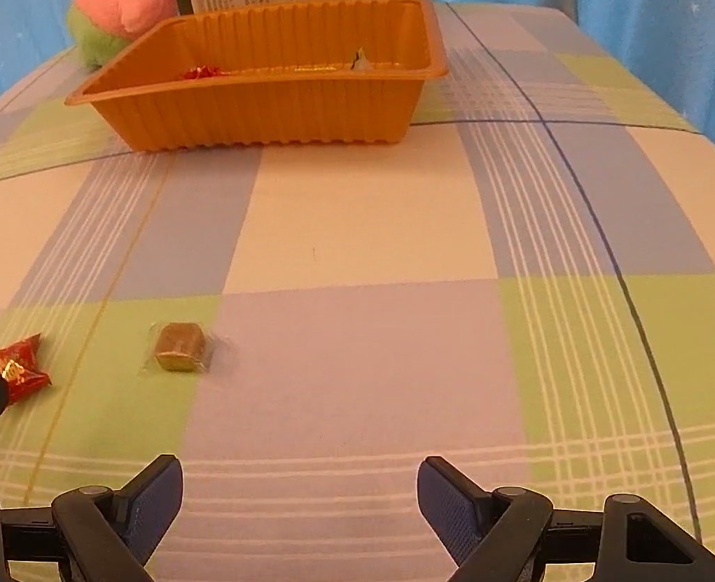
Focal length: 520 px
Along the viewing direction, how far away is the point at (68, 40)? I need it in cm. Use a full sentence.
The z-distance from the camera to the point at (68, 40) is 94.0 cm.

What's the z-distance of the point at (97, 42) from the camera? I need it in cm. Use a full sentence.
The distance between the lens and the point at (97, 42) is 52.1 cm.

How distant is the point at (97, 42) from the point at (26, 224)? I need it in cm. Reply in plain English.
Straight-line distance, the point at (26, 224) to the point at (97, 42): 31.5 cm.

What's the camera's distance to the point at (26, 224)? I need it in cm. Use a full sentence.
The photo places the point at (26, 224) at a depth of 33.7 cm.

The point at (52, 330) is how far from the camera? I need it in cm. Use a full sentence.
Looking through the camera, the point at (52, 330) is about 25.8 cm away.

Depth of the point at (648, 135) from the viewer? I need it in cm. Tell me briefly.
The depth at the point at (648, 135) is 37.3 cm.

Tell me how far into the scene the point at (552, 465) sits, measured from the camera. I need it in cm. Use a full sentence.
From where the picture was taken, the point at (552, 465) is about 19.1 cm away.

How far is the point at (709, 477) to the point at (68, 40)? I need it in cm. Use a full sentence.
Between the point at (709, 477) and the point at (68, 40), the distance is 126.4 cm.

